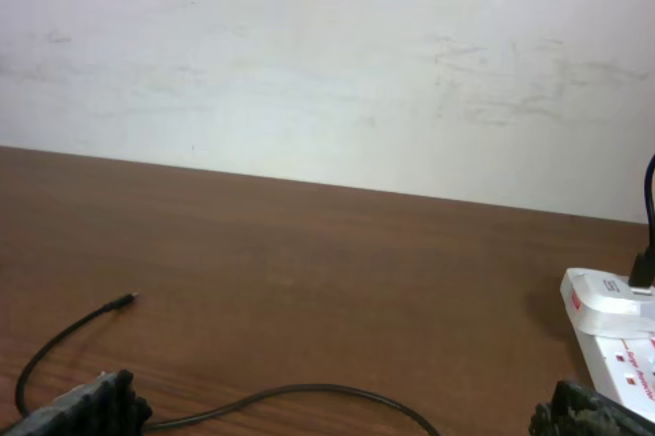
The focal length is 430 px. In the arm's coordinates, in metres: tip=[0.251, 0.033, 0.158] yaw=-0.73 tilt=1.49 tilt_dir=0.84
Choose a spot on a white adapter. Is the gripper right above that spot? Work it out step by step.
White adapter: at (616, 296)
Going straight down, the gripper lands: below the image
Offset right in the image ≈ 0.209 m
Offset up in the image ≈ 0.201 m
Image right, in the arm's axes = (cos(yaw), sin(yaw)) = (cos(-0.73), sin(-0.73)) = (0.745, -0.667)
Image up, in the arm's axes = (-sin(yaw), cos(yaw)) = (0.667, 0.745)
Move = offset right × image right + offset up × image up = 0.209 × (0.745, -0.667) + 0.201 × (0.667, 0.745) = (0.290, 0.010) m
New position = tip + move = (0.251, 0.033) + (0.290, 0.010) = (0.541, 0.043) m
Distance to move = √(0.290² + 0.010²) = 0.290 m
Lined up (within 0.02 m)? 0.290 ≥ 0.02, so no
